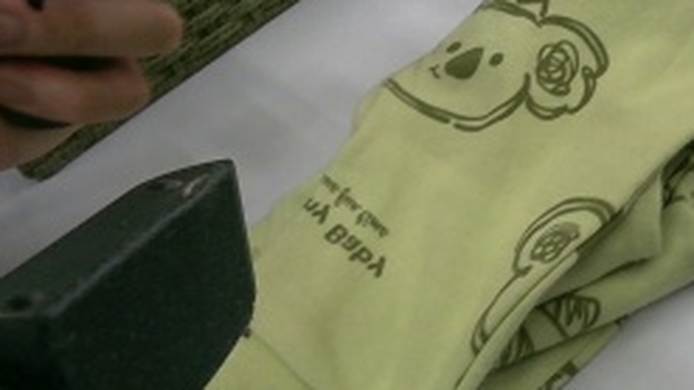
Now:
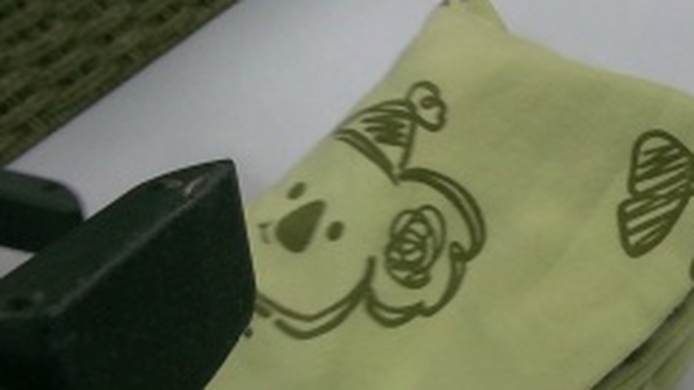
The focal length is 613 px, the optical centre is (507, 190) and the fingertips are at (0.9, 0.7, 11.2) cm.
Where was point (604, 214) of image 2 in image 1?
out of view
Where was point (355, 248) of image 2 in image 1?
[513, 68]
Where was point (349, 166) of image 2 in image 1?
[498, 23]
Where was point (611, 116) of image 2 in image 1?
out of view
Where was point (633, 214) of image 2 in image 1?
out of view
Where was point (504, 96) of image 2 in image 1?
out of view
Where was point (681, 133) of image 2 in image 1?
out of view
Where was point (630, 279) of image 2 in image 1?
out of view
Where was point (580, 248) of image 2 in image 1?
[681, 61]
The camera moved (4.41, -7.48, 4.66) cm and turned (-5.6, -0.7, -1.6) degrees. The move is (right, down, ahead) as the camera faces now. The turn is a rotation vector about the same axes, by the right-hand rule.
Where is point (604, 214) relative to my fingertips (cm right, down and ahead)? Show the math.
Match in image 1: out of view, so can't triangulate
Depth ≈ 15.3 cm
Right of the camera = (x - centre x) × depth / focal length = (604 - 507) × 15.3 / 613 = 2.4 cm
Down from the camera = (y - centre y) × depth / focal length = (214 - 190) × 15.3 / 613 = 0.6 cm
Offset = (right, down, depth) - fingertips = (2.4, 0.6, 15.3) - (0.9, 0.7, 11.2) = (1.5, -0.1, 4.1) cm
Between the fingers? no
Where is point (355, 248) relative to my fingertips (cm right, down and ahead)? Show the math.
Match in image 1: (513, 68)
Lens distortion: small
Corrected for the turn = (513, 68) rotated by (5.6, 0.7, 1.6) degrees = (525, 5)
Disparity in y = 5 - 248 = -243 px
Pixels from centre = 5 - 190 = -185 px
Depth = (focal length × move down - pixels from centre × move ahead) / disparity = (613 × (-7.48) - (-185) × 4.66) / (-243) = (-4585.24 - (-862.1)) / (-243) = -3723.14 / (-243) = 15.3 cm
Right of the camera = (x - centre x) × depth / focal length = (355 - 507) × 15.3 / 613 = -3.8 cm
Down from the camera = (y - centre y) × depth / focal length = (248 - 190) × 15.3 / 613 = 1.4 cm
Offset = (right, down, depth) - fingertips = (-3.8, 1.4, 15.3) - (0.9, 0.7, 11.2) = (-4.7, 0.7, 4.1) cm
Between the fingers? no
